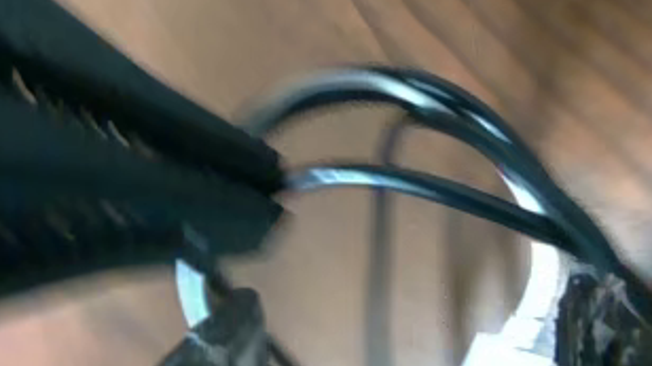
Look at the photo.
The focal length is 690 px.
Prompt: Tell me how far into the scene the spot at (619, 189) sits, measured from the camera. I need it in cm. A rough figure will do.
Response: 19cm

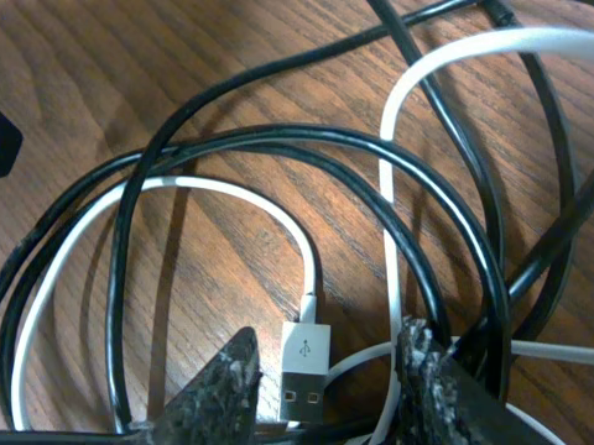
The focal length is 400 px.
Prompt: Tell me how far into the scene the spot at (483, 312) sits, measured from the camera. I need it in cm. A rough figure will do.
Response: 10cm

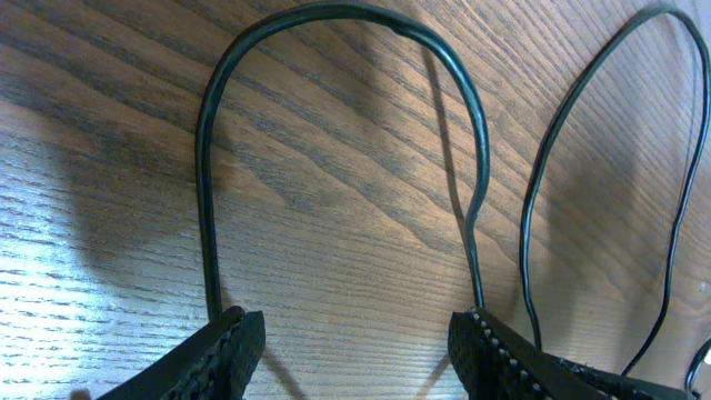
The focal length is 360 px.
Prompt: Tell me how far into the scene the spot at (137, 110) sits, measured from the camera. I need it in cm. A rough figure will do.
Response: 11cm

